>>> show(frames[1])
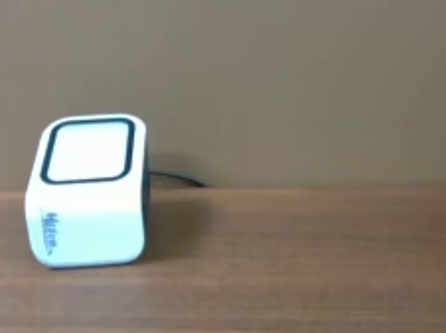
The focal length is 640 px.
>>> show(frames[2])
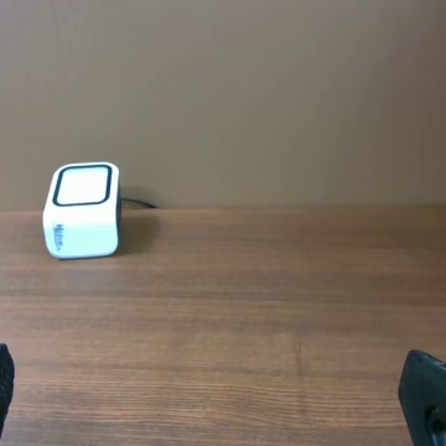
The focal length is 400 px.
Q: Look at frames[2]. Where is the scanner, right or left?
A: left
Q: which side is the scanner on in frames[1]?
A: left
